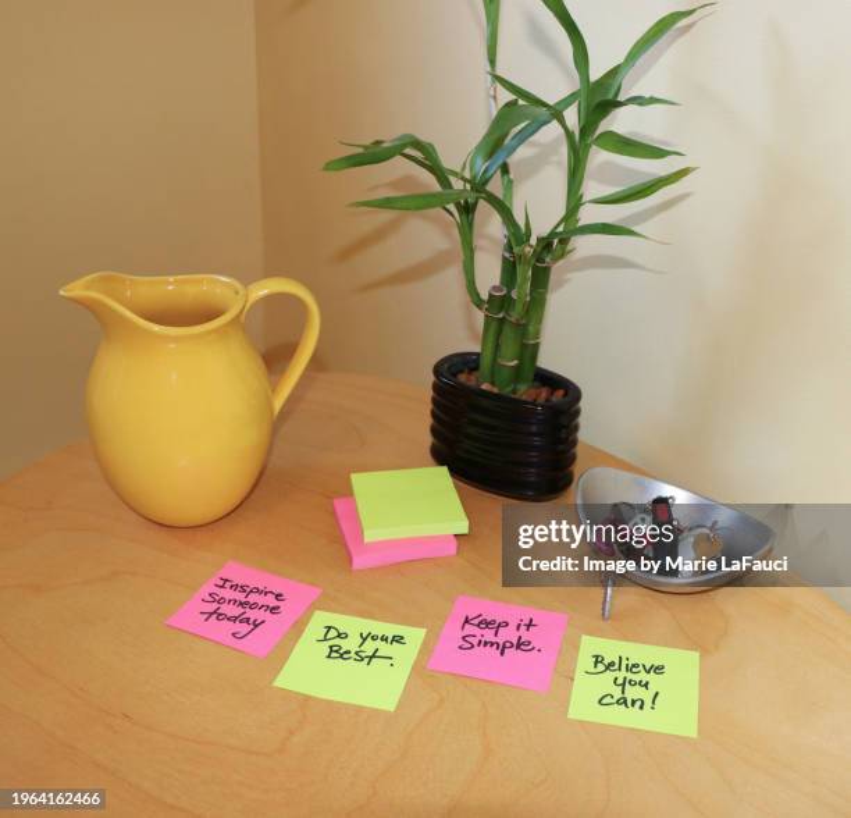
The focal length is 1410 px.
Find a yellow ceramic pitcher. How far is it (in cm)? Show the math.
Pixel: (182, 390)
Edges: (182, 276), (185, 523)
Size in pixels = sqrt((185 - 182)**2 + (523 - 276)**2) = 247 px
Actual size ~ 16.9 cm
Distance = focal length * actual size / size in pixels = 1410 * 16.9 / 247 = 96.5 cm
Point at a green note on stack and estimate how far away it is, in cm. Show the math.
Pixel: (408, 504)
Edges: (355, 501), (463, 509)
Size in pixels = sqrt((463 - 355)**2 + (509 - 501)**2) = 108 px
Actual size ~ 7.8 cm
Distance = focal length * actual size / size in pixels = 1410 * 7.8 / 108 = 101.8 cm
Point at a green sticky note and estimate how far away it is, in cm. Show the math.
Pixel: (352, 660)
Edges: (281, 668), (416, 657)
Size in pixels = sqrt((416 - 281)**2 + (668 - 657)**2) = 135 px
Actual size ~ 8.5 cm
Distance = focal length * actual size / size in pixels = 1410 * 8.5 / 135 = 88.8 cm
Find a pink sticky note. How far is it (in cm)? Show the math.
Pixel: (245, 608)
Edges: (166, 621), (321, 591)
Size in pixels = sqrt((321 - 166)**2 + (621 - 591)**2) = 158 px
Actual size ~ 10.5 cm
Distance = focal length * actual size / size in pixels = 1410 * 10.5 / 158 = 93.7 cm
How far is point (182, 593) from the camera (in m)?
0.941
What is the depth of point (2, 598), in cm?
92.5
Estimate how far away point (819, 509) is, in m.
1.043
